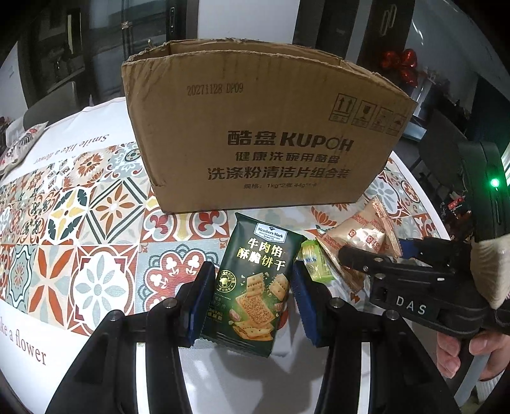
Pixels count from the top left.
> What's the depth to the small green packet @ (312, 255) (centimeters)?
Close to 16.7 cm.
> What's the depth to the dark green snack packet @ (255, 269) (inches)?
That's 4.5 in.
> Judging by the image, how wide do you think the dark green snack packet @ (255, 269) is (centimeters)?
It's about 4.3 cm across.
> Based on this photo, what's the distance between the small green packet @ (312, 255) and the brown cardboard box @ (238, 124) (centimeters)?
It comes to 12.4 cm.
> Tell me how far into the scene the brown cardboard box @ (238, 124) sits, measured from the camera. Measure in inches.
Approximately 4.6 in.
